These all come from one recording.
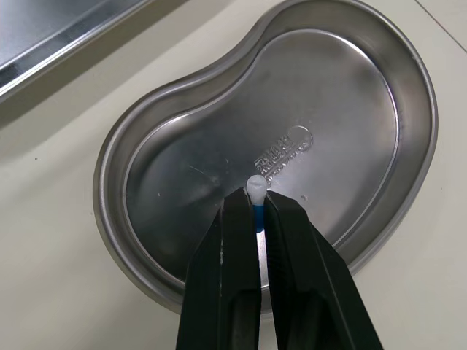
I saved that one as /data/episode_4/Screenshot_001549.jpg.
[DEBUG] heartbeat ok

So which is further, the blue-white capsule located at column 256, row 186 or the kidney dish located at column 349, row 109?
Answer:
The kidney dish lies farther out.
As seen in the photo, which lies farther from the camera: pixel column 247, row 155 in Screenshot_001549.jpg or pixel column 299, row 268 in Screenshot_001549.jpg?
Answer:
Pixel column 247, row 155 in Screenshot_001549.jpg is further.
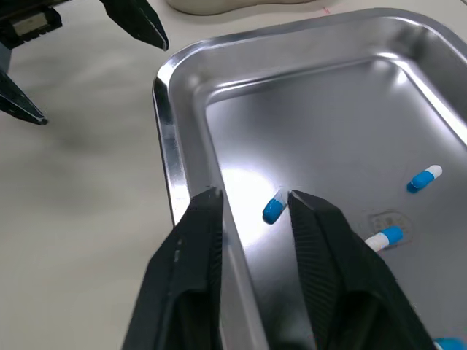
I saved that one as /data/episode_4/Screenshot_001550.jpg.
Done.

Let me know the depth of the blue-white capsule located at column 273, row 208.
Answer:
Somewhere near 0.161 metres.
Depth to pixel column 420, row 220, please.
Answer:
Approximately 0.160 metres.
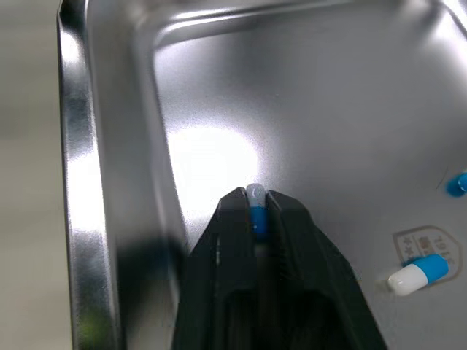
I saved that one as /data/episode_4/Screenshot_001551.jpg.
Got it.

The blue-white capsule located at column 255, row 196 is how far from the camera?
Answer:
Roughly 0.104 metres.
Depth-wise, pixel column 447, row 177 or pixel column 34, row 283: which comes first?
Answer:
Pretty sure it's pixel column 34, row 283.
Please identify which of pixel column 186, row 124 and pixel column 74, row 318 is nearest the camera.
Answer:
Pixel column 74, row 318 is closer to the camera.
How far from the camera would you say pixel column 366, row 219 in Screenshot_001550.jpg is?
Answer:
0.161 metres, roughly.
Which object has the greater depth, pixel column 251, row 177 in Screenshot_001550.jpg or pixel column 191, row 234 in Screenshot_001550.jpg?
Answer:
Pixel column 251, row 177 in Screenshot_001550.jpg sits farther back.
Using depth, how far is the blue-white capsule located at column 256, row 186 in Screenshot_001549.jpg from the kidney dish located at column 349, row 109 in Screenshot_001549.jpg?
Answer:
Roughly 0.092 metres.
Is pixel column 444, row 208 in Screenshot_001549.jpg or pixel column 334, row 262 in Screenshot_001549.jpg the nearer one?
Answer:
Closer: pixel column 334, row 262 in Screenshot_001549.jpg
